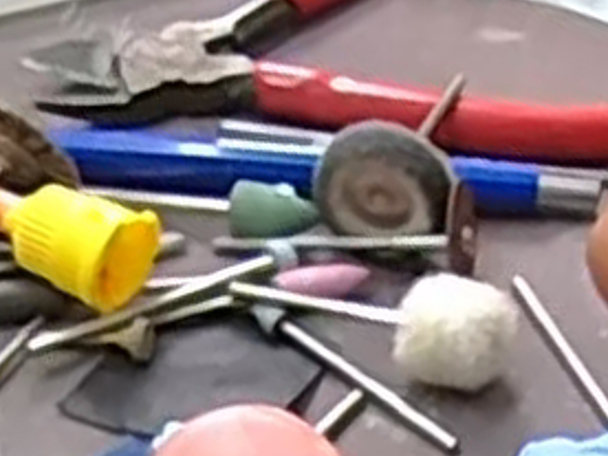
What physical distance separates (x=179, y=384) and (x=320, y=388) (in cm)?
2.2

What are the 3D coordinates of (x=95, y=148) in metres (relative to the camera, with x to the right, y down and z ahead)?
(-0.037, -0.014, 0.274)

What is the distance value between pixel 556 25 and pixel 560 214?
6.0 cm

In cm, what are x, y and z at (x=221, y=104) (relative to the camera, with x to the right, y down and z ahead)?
(-1.5, -2.3, 29.0)

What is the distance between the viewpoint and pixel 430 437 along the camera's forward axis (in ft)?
0.75

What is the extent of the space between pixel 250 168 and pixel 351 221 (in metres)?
0.02

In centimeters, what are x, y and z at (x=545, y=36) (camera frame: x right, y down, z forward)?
(5.0, -4.0, 31.5)

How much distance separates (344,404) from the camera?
0.773ft

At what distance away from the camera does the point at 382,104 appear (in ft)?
0.93

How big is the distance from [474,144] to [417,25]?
4.7 centimetres

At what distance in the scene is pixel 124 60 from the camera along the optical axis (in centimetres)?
29.4

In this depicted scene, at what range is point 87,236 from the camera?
0.777 ft

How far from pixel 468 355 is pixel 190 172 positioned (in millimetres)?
69

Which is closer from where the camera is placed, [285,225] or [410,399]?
[410,399]

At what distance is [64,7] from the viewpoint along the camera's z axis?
32.1cm

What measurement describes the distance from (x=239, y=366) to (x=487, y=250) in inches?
2.08

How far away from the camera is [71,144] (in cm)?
27.6

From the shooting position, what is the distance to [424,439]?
0.23 metres

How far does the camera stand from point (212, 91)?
0.953 feet
